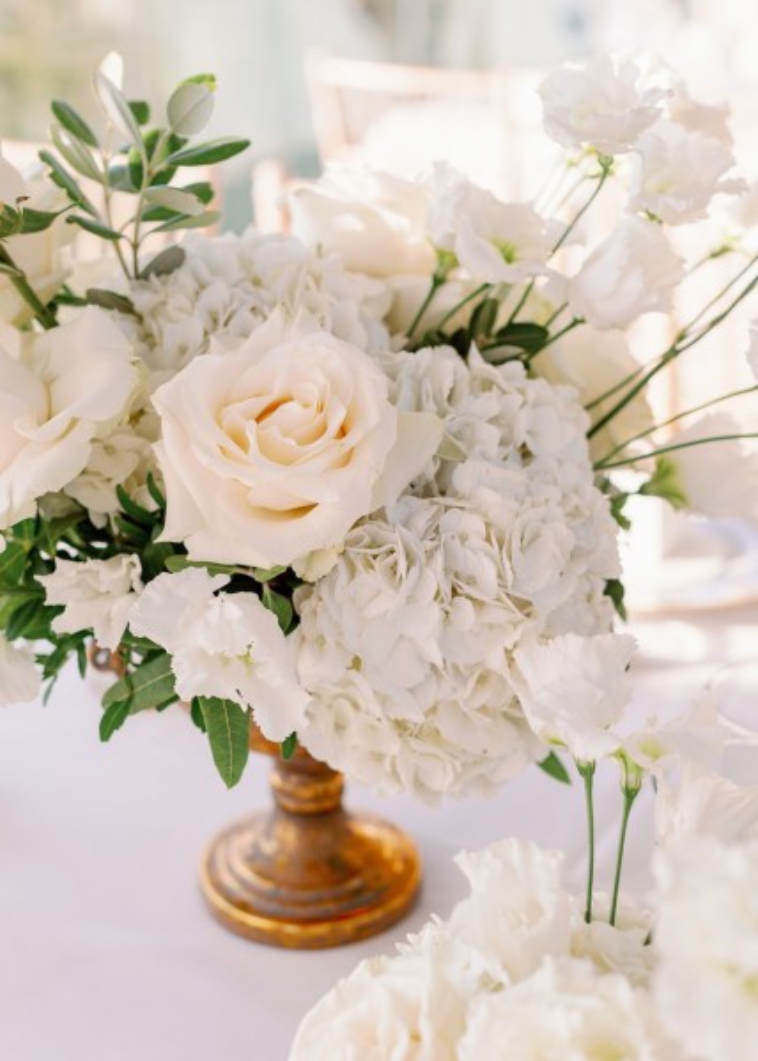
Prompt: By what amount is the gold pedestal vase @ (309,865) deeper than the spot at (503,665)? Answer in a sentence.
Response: Seen from the camera, the gold pedestal vase @ (309,865) lies further off than the spot at (503,665) by about 18.6 centimeters.

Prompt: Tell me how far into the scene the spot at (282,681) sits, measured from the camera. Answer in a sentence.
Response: The image puts the spot at (282,681) at a depth of 82.2 centimeters.

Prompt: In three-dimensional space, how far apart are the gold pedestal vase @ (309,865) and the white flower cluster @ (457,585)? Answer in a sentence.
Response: As the crow flies, the gold pedestal vase @ (309,865) to the white flower cluster @ (457,585) is 24.5 centimeters.

